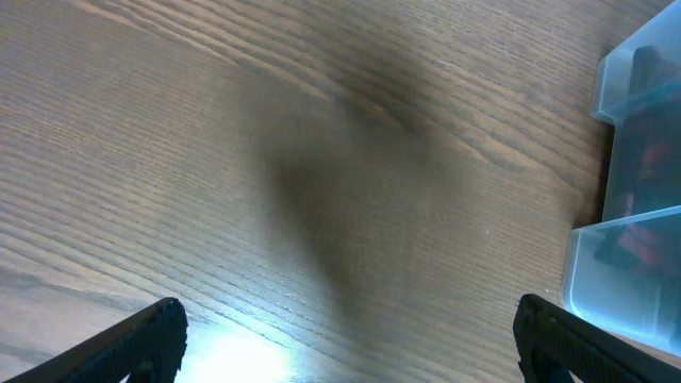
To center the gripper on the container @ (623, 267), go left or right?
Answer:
Right
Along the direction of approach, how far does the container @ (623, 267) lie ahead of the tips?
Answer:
Around 0.120 metres
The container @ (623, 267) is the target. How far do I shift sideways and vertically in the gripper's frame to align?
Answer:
Right: 0.194 metres, then down: 0.079 metres
